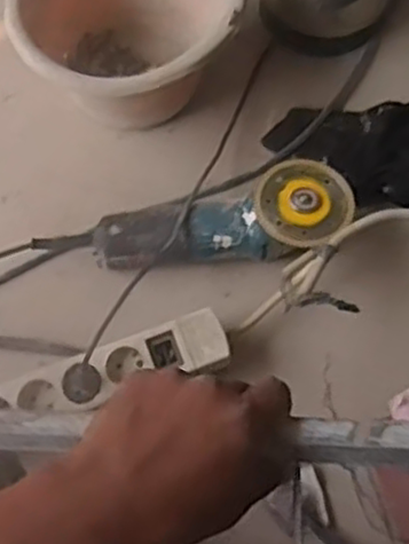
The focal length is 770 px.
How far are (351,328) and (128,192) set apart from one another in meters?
0.289

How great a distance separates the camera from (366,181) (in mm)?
855

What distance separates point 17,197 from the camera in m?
0.870

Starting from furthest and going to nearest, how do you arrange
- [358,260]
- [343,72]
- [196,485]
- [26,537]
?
1. [343,72]
2. [358,260]
3. [196,485]
4. [26,537]

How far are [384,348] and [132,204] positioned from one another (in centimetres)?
31.7

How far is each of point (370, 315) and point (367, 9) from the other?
358 mm

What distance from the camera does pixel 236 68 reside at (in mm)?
938

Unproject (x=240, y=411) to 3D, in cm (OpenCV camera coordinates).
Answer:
(1.7, 6.7, 38.2)

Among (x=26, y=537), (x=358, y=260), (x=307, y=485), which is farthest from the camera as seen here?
(x=358, y=260)

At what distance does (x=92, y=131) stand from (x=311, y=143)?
25.7cm

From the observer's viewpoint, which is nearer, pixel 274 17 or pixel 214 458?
pixel 214 458

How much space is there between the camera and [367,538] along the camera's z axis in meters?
0.735

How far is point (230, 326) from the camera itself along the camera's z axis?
0.796 meters

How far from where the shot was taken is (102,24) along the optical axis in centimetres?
92.4

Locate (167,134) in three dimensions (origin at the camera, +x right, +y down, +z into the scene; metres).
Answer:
(-0.043, -0.163, 0.905)

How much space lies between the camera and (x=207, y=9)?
0.881 metres

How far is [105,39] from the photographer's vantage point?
36.95 inches

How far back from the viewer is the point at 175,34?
0.924 meters

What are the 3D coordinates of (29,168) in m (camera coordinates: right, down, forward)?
(-0.204, -0.119, 0.879)

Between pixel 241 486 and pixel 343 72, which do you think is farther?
pixel 343 72

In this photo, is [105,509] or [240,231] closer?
[105,509]

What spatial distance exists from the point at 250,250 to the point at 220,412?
450 millimetres

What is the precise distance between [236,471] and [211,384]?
0.043m
